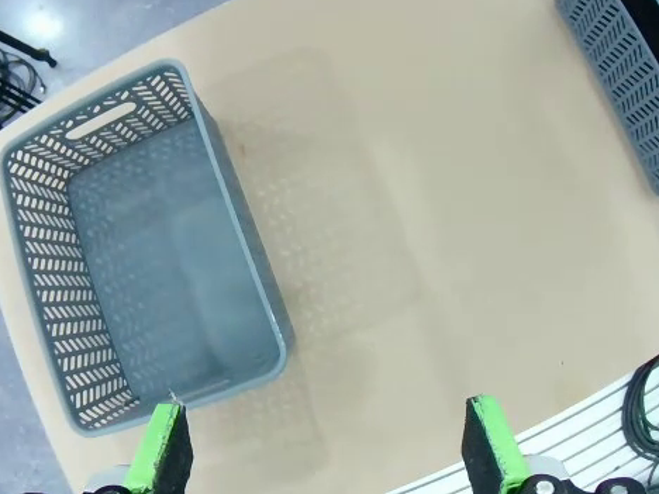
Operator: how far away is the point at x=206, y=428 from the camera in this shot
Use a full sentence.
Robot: The distance from the camera to the point at x=206, y=428 comes out to 52.9 centimetres.
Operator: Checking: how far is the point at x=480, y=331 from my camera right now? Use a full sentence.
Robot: The estimated depth of the point at x=480, y=331 from the camera is 51.6 centimetres.
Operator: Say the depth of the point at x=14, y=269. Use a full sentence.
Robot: The point at x=14, y=269 appears at a camera distance of 55.8 centimetres.
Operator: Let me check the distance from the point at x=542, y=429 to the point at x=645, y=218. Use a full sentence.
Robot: The direct distance between the point at x=542, y=429 and the point at x=645, y=218 works out to 31.6 centimetres.
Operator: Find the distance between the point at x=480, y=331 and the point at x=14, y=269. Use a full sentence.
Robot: distance from the point at x=480, y=331 to the point at x=14, y=269 is roughly 56.1 centimetres
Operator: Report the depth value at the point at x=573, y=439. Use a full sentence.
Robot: The depth of the point at x=573, y=439 is 62.9 centimetres.
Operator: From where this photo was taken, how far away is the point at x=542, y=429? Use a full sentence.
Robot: In camera coordinates, the point at x=542, y=429 has a depth of 63.1 centimetres.
